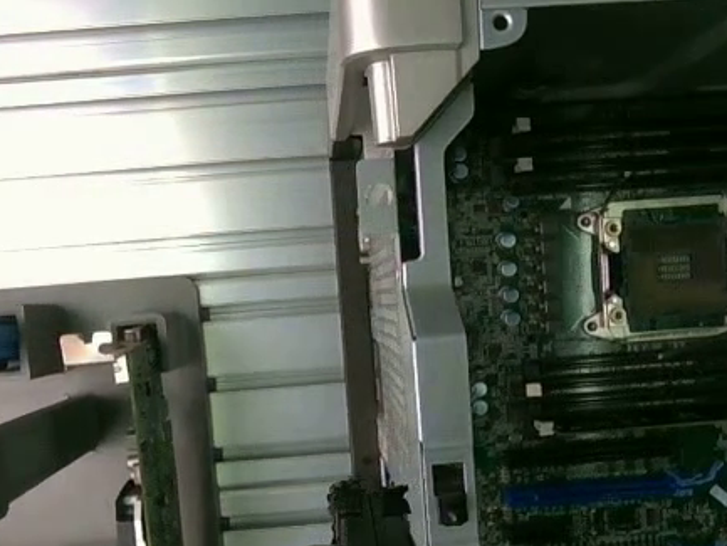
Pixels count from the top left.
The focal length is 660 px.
Operator: Along the viewing direction, how far away is the surface at (511, 308), in centimetres? Tell me briefly.
Robot: The surface at (511, 308) sits about 35.7 centimeters away.
Operator: How far away does the surface at (564, 120) sit from the point where this was shot, in centimetres? Tell me briefly.
Robot: Close to 35.7 centimeters.
Operator: Say the depth of the surface at (598, 103). (Unit: centimetres) Tell me briefly.
Robot: The camera is 35.9 centimeters from the surface at (598, 103).
Operator: is the camera less than 19 centimeters away from the surface at (672, 232)
Answer yes or no.
Robot: No.
Operator: The surface at (564, 120) is how far from the surface at (454, 385), in centimetres? Tell me briefly.
Robot: 20.7 centimeters
Operator: Is the surface at (454, 385) more distant from the camera than 9 centimeters? Answer yes or no.
Robot: Yes.
